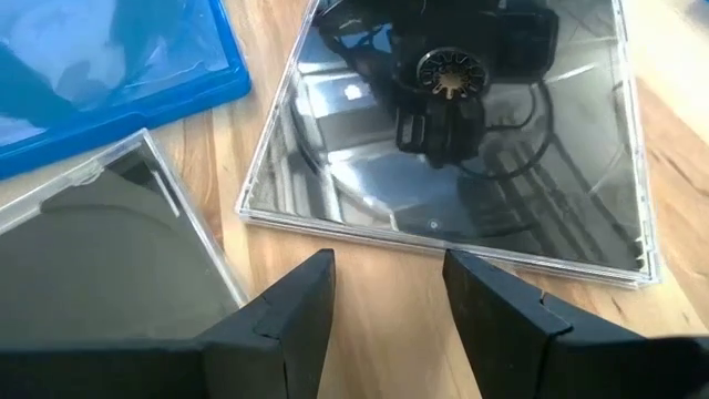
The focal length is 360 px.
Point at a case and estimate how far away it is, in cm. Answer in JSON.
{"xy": [451, 139], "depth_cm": 14.4}
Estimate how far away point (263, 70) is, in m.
0.17
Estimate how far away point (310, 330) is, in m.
0.08
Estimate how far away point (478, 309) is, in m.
0.08
